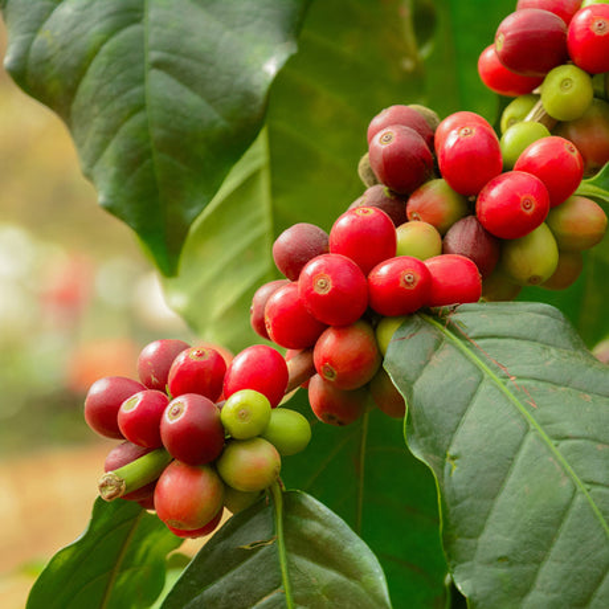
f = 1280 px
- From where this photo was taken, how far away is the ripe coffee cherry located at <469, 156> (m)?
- About 0.264 m
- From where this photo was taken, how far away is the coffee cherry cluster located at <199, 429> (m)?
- About 0.240 m
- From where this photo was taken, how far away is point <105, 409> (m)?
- About 0.259 m
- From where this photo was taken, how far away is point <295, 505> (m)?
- About 0.258 m
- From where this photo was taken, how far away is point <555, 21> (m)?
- About 0.284 m
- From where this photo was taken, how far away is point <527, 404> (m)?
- About 0.243 m
